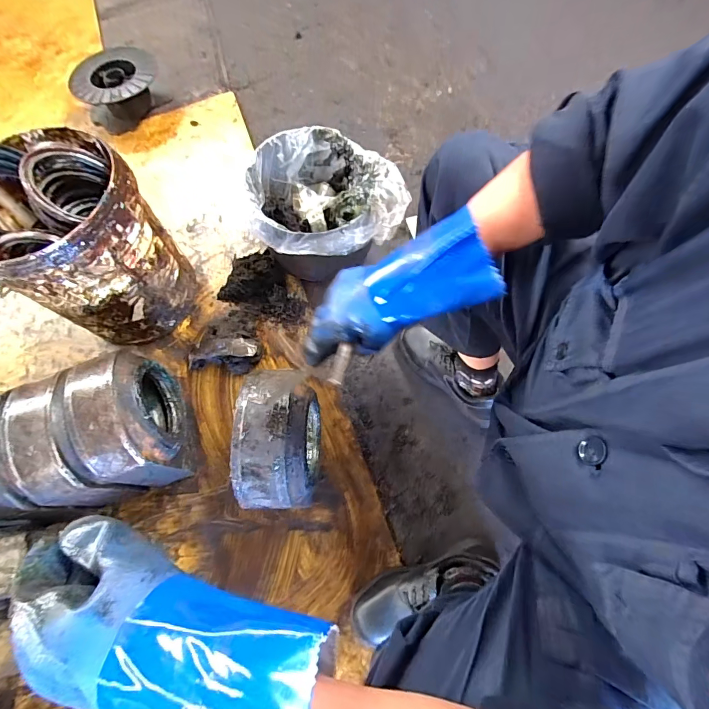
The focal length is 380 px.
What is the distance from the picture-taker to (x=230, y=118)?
1139 millimetres

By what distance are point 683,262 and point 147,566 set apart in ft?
1.289

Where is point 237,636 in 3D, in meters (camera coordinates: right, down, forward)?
(-0.062, 0.149, 0.200)

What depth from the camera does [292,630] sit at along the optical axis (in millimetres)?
199

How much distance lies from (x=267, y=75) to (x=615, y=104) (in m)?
1.236

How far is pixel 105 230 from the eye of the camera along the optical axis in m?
0.608

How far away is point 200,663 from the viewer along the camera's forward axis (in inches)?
7.74

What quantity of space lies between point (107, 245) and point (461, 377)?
0.647m

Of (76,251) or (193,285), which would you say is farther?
(193,285)

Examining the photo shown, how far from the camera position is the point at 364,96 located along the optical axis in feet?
3.692

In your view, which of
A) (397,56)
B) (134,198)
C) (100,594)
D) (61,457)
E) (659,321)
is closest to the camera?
(100,594)

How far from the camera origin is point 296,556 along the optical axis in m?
0.696

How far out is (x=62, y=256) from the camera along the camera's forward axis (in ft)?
1.909

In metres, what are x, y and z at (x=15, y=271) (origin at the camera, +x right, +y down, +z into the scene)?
(-0.511, -0.124, 0.572)

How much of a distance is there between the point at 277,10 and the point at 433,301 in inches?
61.82

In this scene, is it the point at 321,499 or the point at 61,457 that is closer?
the point at 61,457

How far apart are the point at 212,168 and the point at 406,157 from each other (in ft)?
1.802

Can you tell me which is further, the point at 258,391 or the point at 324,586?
the point at 324,586

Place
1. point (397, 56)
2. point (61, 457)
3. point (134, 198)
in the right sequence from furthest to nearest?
1. point (397, 56)
2. point (134, 198)
3. point (61, 457)

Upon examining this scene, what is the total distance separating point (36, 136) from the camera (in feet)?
2.210

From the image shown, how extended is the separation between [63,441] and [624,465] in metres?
0.697

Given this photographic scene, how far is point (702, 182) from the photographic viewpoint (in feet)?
0.734

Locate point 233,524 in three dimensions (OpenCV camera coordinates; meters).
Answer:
(-0.229, 0.320, 0.716)
